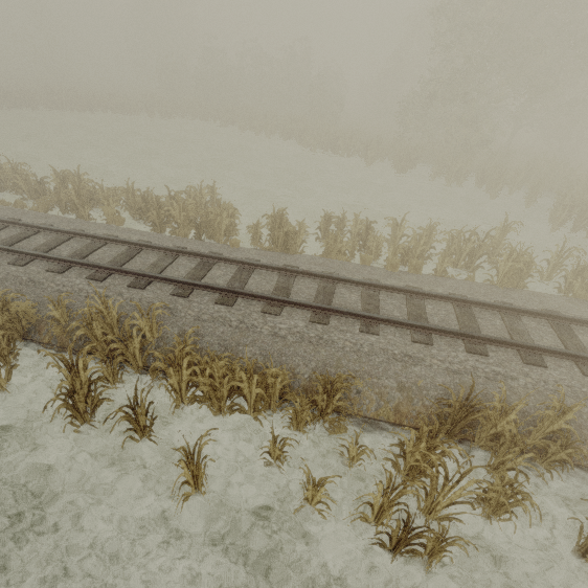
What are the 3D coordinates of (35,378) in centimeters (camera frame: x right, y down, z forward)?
(-589, 192, 743)

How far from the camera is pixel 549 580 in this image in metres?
5.13

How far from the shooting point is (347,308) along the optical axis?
879 centimetres

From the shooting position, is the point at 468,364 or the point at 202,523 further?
the point at 468,364

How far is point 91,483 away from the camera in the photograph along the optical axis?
224 inches

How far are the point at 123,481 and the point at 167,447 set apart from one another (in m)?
0.89

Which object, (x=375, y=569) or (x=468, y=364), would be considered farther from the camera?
(x=468, y=364)

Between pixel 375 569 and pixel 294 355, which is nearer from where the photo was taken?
pixel 375 569

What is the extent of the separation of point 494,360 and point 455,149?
21368 millimetres

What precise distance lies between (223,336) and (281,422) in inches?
91.8

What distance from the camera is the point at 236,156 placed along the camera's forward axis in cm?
2620

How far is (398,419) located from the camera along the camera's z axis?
6.80 m

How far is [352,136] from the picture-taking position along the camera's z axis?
25.4 metres

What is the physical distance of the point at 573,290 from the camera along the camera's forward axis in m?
10.9

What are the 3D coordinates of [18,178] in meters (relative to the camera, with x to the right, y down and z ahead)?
(-11.82, -4.94, 14.23)

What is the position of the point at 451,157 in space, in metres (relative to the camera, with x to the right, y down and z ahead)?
(9.67, -8.37, 21.07)

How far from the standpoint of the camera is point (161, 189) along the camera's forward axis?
1867 cm

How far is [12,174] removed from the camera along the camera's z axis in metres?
14.7

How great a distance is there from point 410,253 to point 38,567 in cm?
1195

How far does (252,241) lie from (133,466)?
351 inches

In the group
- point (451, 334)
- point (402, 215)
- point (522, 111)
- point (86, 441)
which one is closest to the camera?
point (86, 441)

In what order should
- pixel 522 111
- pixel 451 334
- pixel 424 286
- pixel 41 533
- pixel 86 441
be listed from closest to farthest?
1. pixel 41 533
2. pixel 86 441
3. pixel 451 334
4. pixel 424 286
5. pixel 522 111
